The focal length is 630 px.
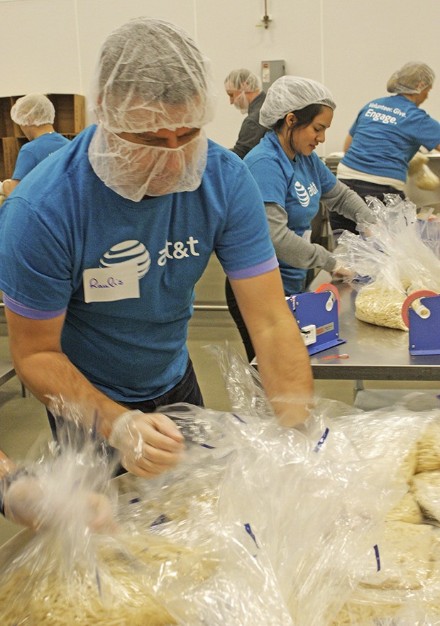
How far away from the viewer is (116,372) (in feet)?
4.45

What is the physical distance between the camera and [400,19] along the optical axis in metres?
5.89

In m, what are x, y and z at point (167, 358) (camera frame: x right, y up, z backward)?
(-0.12, -0.10, -1.39)

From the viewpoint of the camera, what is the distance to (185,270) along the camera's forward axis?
4.04ft

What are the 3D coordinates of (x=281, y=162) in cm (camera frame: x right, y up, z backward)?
(22, 53, -222)

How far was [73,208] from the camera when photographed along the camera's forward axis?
1.09m

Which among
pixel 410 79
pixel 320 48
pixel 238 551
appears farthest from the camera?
pixel 320 48

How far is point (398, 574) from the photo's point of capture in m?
0.75

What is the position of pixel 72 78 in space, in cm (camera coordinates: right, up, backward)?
(-160, 254, -682)

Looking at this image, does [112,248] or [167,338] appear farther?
[167,338]

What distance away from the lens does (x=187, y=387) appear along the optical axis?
1.52 meters

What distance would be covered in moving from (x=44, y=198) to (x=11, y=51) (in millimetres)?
6748

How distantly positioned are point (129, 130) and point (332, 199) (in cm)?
191

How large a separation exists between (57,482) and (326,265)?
1.80m

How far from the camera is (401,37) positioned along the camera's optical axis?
19.4 feet

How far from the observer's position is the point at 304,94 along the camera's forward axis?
7.63 feet

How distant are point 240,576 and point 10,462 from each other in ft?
1.15

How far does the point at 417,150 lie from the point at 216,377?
1.84 meters

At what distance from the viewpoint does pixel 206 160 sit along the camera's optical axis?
45.2 inches

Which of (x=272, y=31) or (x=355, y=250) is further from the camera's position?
(x=272, y=31)

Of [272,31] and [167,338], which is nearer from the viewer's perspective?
[167,338]

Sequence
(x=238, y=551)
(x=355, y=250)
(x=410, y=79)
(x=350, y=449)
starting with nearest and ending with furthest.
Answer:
(x=238, y=551), (x=350, y=449), (x=355, y=250), (x=410, y=79)
